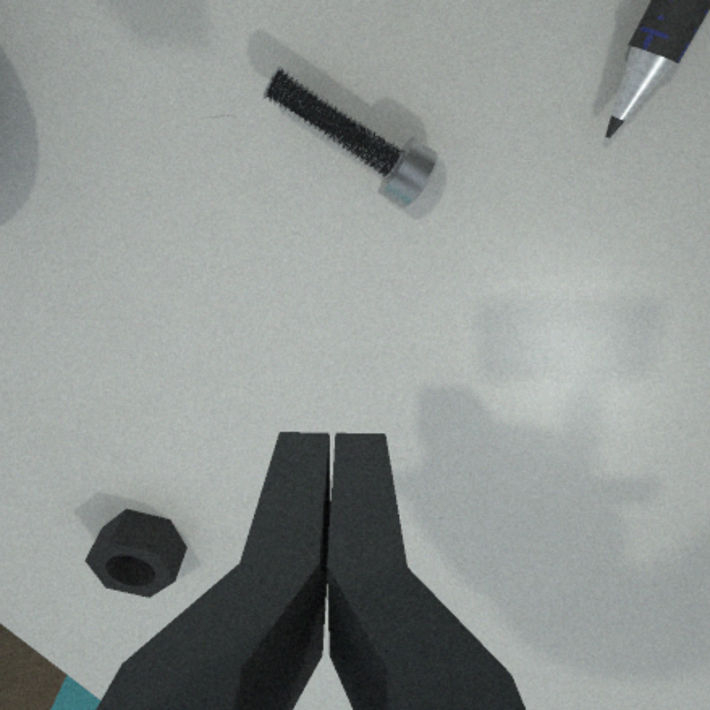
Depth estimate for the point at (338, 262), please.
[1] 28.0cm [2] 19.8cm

[2]

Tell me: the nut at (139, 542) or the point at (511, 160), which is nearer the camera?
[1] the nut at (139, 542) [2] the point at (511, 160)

[2]

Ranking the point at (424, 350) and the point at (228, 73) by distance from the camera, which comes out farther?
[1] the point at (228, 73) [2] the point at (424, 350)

[2]

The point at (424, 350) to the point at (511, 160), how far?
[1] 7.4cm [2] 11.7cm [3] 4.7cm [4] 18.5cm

[1]

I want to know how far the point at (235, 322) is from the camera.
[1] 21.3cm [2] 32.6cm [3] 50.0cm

[1]

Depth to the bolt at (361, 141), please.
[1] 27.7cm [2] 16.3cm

[2]

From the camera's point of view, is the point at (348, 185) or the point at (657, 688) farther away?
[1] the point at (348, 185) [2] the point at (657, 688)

[2]

